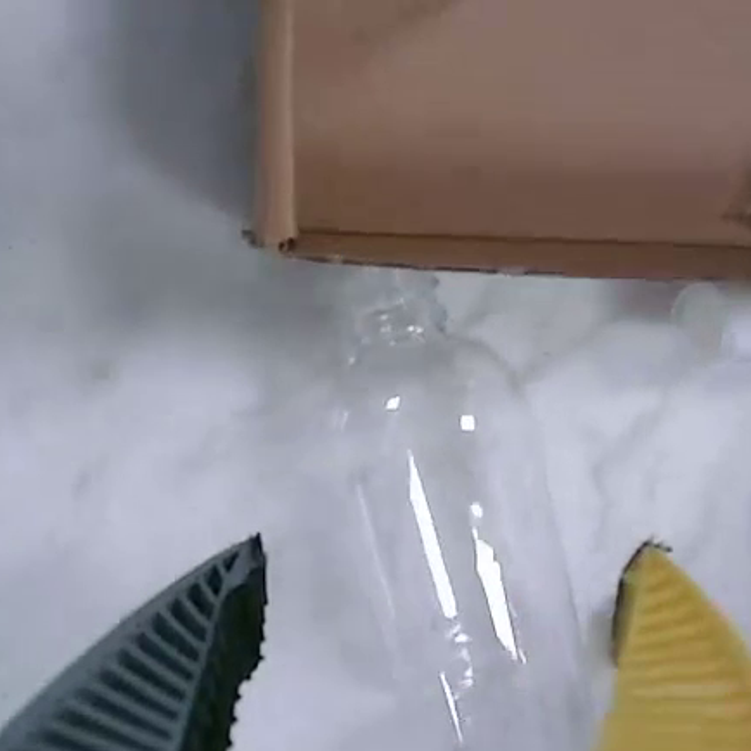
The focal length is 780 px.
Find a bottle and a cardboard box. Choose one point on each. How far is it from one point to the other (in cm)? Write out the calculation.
Bottle: pixel (438, 431), depth ≈ 17.9 cm
Cardboard box: pixel (561, 137), depth ≈ 16.5 cm
Offset across the image ≈ 6.6 cm
Depth offset = 17.9 - 16.5 = 1.4 cm
Distance = √(offset across the image² + depth offset²) = √(6.6² + 1.4²) = 6.7 cm
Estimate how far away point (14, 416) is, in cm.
17.2
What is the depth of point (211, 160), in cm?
16.1
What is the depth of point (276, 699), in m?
0.19
